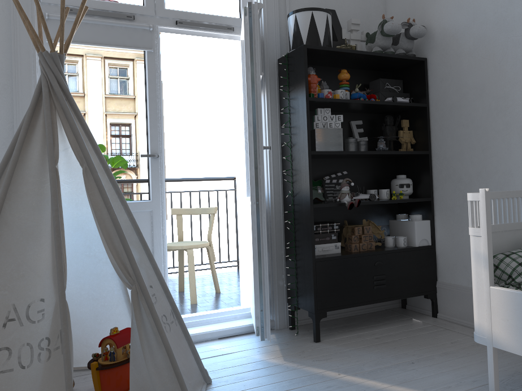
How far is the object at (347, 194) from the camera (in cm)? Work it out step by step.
Edges: (344, 178), (356, 207)
True size ~ 18.1 cm
Size in pixels = sqrt((356 - 344)**2 + (207 - 178)**2) = 31 px
Focal length ~ 500 px
Distance from the camera = focal length * true size / size in pixels = 500 * 18.1 / 31 = 291.9 cm
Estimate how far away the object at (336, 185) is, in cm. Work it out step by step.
Edges: (323, 185), (354, 185)
True size ~ 19.7 cm
Size in pixels = 354 - 323 = 31 px
Distance from the camera = focal length * true size / size in pixels = 500 * 19.7 / 31 = 317.7 cm
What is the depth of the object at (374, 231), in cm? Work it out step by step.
Edges: (342, 233), (385, 232)
True size ~ 27.8 cm
Size in pixels = sqrt((385 - 342)**2 + (233 - 232)**2) = 43 px
Distance from the camera = focal length * true size / size in pixels = 500 * 27.8 / 43 = 323.3 cm
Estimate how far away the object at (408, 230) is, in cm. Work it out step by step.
Edges: (389, 230), (430, 230)
True size ~ 26.9 cm
Size in pixels = 430 - 389 = 41 px
Distance from the camera = focal length * true size / size in pixels = 500 * 26.9 / 41 = 328.0 cm
